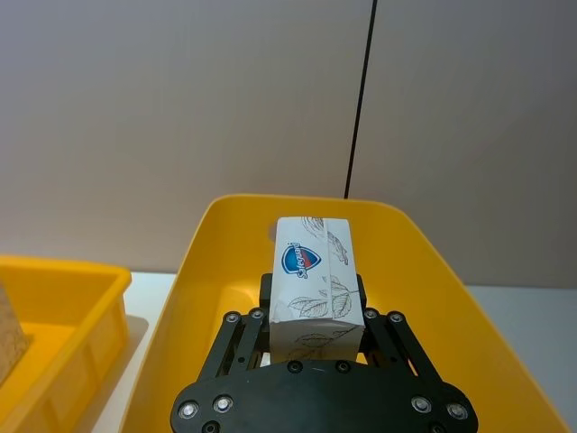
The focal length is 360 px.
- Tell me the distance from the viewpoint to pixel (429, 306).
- In this image, the depth of pixel (429, 306) is roughly 29.8 cm.
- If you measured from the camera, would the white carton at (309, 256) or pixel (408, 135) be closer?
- Between the white carton at (309, 256) and pixel (408, 135), the one that comes first in depth is the white carton at (309, 256).
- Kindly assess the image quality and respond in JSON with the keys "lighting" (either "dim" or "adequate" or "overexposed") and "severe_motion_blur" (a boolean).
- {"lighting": "adequate", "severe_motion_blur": false}
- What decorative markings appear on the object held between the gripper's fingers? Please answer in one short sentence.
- It bears line drawings of leaves and a blue shield-shaped logo with some red.
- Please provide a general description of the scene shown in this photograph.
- A black gripper holds a small white box above a yellow bin. Part of another yellow bin, with a tan object inside it, is visible at the left. Both bins rest on a pale surface in front of a plain greyish wall or panel marked by a thin dark line.
